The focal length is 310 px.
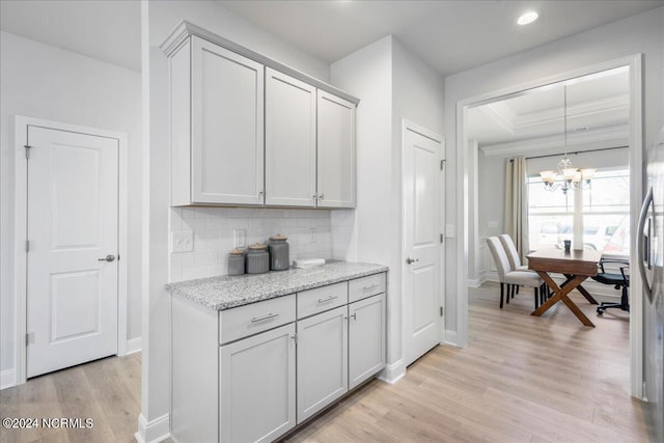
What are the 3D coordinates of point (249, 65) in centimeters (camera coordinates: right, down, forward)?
(-52, -99, 199)

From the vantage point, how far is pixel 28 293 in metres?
2.57

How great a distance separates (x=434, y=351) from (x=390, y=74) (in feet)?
8.48

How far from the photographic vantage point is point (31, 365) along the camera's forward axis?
2.58m

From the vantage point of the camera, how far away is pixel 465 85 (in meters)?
3.18

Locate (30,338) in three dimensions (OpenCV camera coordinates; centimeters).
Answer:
(-248, 97, 258)

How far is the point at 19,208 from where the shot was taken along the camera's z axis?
2514 mm

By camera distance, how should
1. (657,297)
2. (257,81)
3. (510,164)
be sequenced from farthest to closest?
(510,164) > (257,81) > (657,297)

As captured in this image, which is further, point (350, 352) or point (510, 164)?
point (510, 164)

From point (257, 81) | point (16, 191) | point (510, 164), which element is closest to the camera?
point (257, 81)

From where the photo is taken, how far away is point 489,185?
645cm

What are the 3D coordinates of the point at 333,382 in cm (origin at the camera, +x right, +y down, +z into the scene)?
(1, 106, 207)

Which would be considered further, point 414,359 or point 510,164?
point 510,164

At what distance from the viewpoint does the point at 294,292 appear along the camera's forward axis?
5.93 feet

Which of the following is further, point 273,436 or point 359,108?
point 359,108

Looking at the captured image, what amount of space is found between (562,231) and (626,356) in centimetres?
340

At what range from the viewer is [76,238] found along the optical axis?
2803mm

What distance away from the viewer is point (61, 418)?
2047 millimetres

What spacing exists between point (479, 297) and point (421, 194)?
312 centimetres

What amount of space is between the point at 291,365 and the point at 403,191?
1.60 metres

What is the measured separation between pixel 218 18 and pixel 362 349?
2562mm

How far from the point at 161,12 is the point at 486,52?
103 inches

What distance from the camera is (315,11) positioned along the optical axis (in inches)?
89.4
